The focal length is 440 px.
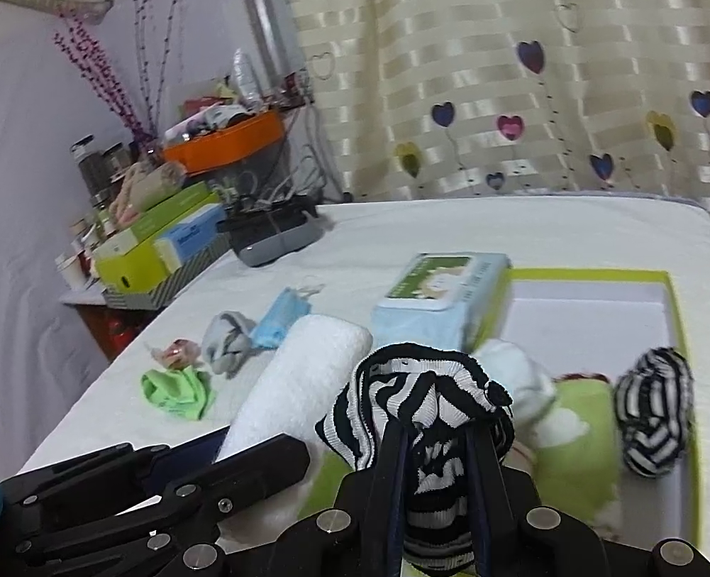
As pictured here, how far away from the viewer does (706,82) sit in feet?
1.56

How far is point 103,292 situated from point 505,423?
0.91 m

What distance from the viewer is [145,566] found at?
82 mm

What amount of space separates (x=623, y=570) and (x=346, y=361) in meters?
0.13

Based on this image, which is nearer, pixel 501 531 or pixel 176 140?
pixel 501 531

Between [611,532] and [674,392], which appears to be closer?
[611,532]

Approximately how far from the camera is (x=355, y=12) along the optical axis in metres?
0.67

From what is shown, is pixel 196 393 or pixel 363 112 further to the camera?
pixel 363 112

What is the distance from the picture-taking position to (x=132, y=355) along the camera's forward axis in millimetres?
568

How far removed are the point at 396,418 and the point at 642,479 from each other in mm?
198

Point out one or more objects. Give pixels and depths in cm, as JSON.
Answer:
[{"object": "green-edged tray", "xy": [600, 332], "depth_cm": 32.2}, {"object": "striped sock", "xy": [424, 400], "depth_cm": 11.3}]

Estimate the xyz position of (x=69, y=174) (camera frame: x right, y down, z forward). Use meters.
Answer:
(-0.892, -0.359, 1.102)

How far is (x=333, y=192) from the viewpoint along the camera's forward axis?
0.93 m

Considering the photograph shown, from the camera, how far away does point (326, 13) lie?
677 millimetres

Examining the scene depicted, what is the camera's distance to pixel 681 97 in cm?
52.3

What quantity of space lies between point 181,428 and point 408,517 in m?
0.36

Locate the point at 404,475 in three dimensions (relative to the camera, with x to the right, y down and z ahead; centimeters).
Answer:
(1.1, 4.3, 9.5)

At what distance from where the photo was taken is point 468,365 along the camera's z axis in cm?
12.0
